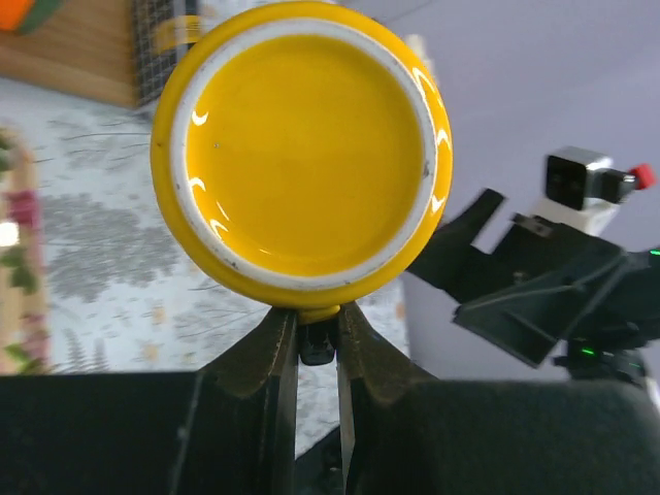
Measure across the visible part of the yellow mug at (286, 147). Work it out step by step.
Real size ~ 7.8 cm
Edge pixels: (164, 92), (439, 216)
Size in the image = sqrt((439 - 164)**2 + (216 - 92)**2) = 302 px
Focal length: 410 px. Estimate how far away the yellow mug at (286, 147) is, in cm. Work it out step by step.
Distance from the camera = focal length * real size / size in the image = 410 * 7.8 / 302 = 10.6 cm
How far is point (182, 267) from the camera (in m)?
0.408
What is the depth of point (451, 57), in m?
0.796
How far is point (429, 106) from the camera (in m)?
0.103
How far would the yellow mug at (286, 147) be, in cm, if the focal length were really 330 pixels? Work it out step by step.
Distance from the camera = focal length * real size / size in the image = 330 * 7.8 / 302 = 8.5 cm
